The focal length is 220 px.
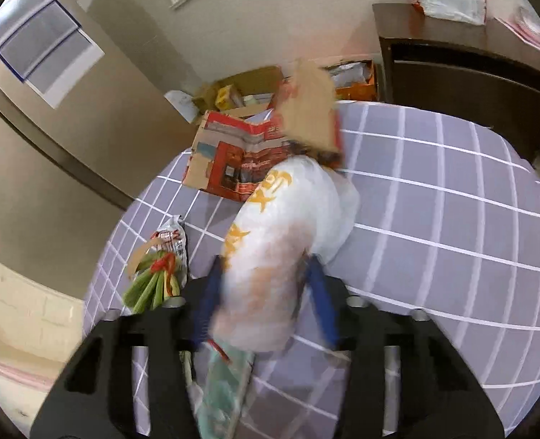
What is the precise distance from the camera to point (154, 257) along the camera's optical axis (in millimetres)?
167

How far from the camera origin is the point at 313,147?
0.379 feet

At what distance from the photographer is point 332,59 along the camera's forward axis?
754mm

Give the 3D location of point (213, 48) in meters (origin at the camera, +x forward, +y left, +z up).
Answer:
(0.852, 0.289, 0.866)

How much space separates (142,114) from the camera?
70.8cm

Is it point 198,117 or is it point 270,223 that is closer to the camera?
point 270,223

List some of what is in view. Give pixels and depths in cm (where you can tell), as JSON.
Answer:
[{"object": "red printed cardboard box", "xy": [229, 159], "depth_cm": 17.8}, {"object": "dark cabinet", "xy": [462, 77]}, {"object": "white plastic bag", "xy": [275, 256], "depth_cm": 10.2}, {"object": "checked tablecloth", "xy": [444, 205], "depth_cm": 10.8}]

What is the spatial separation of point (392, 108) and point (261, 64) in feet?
3.317

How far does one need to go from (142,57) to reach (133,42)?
0.136 metres

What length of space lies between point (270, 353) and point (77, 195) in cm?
78.8

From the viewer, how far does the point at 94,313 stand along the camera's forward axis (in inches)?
8.44

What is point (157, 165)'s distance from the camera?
82.8 centimetres

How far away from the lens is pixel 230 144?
18.5 cm

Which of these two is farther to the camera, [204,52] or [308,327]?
[204,52]

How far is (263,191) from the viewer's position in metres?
0.114

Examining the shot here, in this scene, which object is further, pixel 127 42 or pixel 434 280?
pixel 127 42

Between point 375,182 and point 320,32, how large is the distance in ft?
2.947

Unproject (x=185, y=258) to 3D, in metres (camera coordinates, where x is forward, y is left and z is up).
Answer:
(0.177, 0.071, -0.033)
